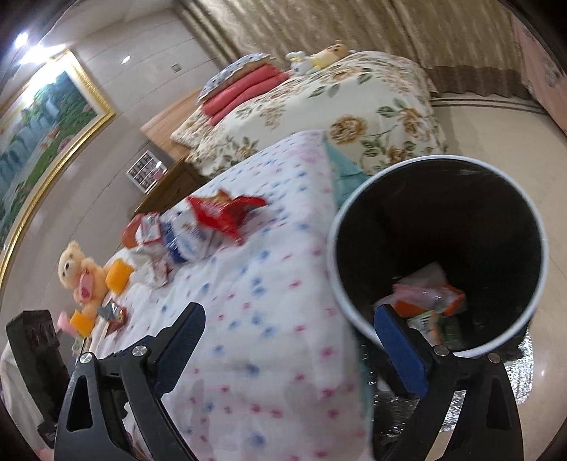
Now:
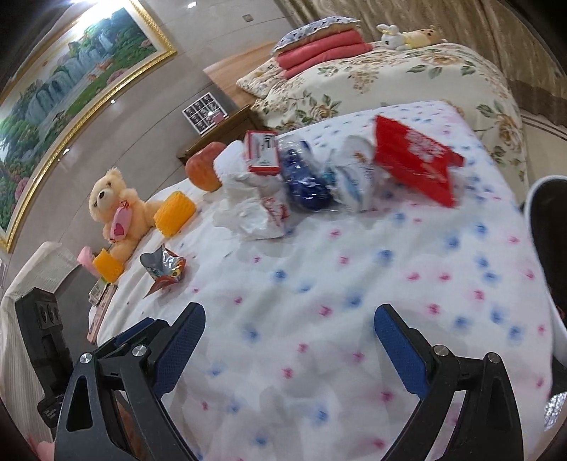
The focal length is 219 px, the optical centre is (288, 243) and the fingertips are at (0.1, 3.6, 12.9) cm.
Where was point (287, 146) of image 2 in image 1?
[166, 220]
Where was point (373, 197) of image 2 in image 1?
[209, 247]
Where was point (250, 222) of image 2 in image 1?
[147, 278]
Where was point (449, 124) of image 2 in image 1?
[285, 160]
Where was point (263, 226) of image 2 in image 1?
[153, 280]
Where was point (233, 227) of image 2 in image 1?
[142, 282]
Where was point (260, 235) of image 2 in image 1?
[155, 285]
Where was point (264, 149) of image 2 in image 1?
[150, 227]
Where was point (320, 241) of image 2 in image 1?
[182, 283]
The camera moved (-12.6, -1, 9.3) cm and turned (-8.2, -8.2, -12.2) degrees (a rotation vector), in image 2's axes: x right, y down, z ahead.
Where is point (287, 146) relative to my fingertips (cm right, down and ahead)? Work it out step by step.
Match in image 1: (166, 220)
Lens distortion: too large to triangulate
Depth by eye ~ 21.8 cm
Right of the camera ~ 0.0 cm
Down from the camera ~ -10.4 cm
From the fingertips = (right, down, depth) - fingertips = (0.0, -10.4, 21.8) - (0.1, 3.6, 12.9) = (-0.1, -14.0, 8.9) cm
Is that point where the fingertips would close? no
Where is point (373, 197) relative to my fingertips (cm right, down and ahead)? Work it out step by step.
Match in image 1: (209, 247)
Lens distortion: too large to triangulate
Depth by eye ~ 17.6 cm
Right of the camera ~ 7.4 cm
Down from the camera ~ -4.0 cm
From the fingertips = (right, down, depth) - fingertips = (7.4, -4.0, 17.6) - (0.1, 3.6, 12.9) = (7.3, -7.6, 4.7) cm
Is that point where the fingertips would close? no
